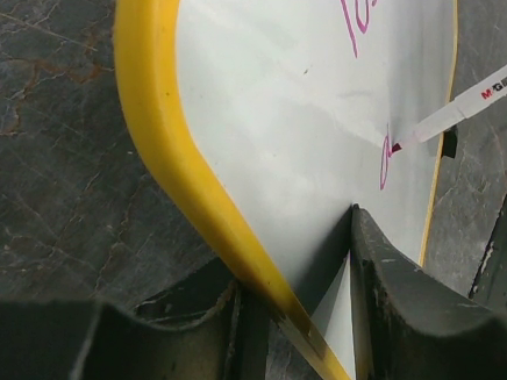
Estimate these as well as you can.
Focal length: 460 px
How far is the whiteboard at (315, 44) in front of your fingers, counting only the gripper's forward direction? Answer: 10 mm
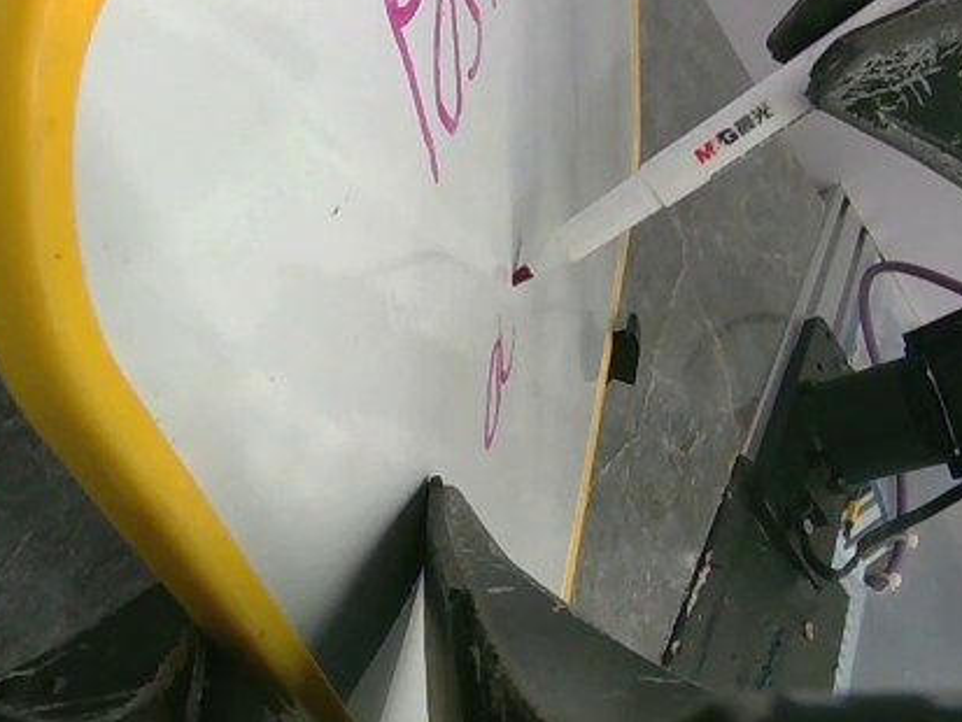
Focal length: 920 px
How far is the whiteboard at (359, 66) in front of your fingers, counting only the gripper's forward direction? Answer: 17 mm
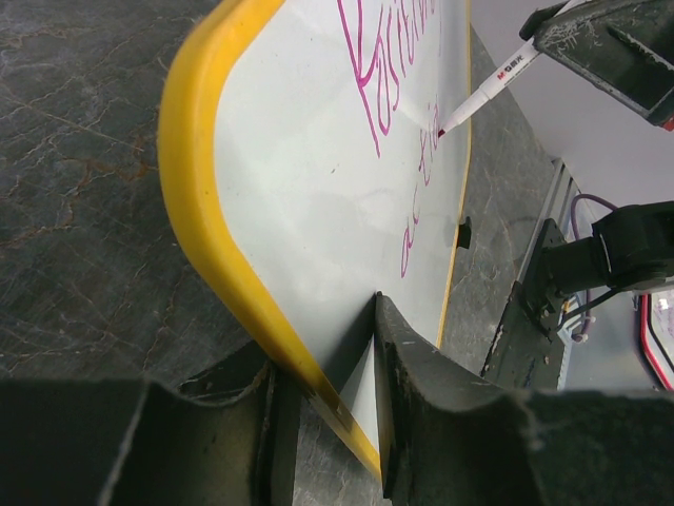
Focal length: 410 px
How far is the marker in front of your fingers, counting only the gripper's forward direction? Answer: 136 mm
